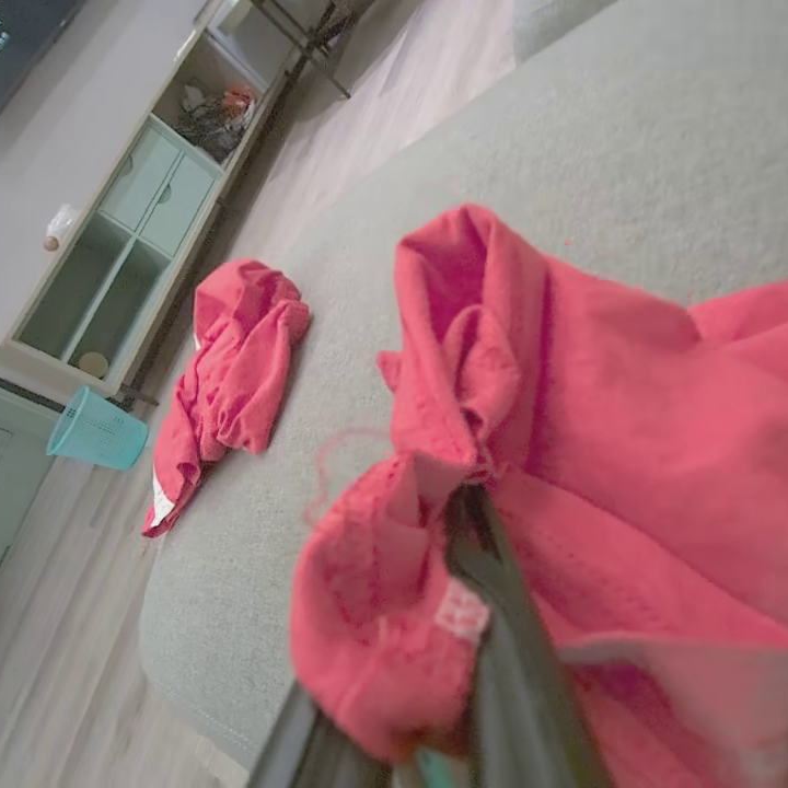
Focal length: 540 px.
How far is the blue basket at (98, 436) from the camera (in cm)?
179.4
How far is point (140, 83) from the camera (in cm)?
229.4
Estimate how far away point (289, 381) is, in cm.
39.4
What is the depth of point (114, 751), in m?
1.139
